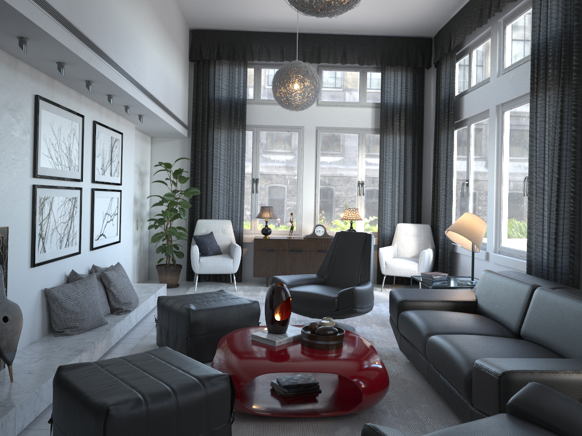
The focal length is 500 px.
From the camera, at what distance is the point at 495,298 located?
334 centimetres

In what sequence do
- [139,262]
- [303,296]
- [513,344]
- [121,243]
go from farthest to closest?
1. [139,262]
2. [121,243]
3. [303,296]
4. [513,344]

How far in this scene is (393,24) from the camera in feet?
20.6

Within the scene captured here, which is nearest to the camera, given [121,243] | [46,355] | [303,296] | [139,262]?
[46,355]

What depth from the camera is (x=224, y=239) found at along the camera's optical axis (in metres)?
6.41

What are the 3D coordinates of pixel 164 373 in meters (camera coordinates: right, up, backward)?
(-0.52, -0.72, -2.06)

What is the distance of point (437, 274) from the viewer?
4.50 meters

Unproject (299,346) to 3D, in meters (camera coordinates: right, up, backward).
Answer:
(0.04, -0.80, -2.72)

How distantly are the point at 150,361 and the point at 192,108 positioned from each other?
4.82 m

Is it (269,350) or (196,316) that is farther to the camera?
(196,316)

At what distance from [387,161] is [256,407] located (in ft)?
15.0

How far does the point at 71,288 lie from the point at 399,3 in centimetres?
444

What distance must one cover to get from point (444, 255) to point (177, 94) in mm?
3707

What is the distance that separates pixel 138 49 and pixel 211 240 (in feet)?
8.74

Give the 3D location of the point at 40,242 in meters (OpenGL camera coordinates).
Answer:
(-1.62, -0.29, -3.26)

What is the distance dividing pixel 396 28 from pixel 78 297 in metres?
4.95

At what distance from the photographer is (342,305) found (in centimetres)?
383

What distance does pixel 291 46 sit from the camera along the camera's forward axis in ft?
21.6

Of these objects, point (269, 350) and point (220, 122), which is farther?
point (220, 122)

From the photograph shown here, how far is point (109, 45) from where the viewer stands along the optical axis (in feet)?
11.2

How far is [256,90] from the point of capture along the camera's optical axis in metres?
6.72

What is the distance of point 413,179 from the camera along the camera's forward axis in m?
6.66
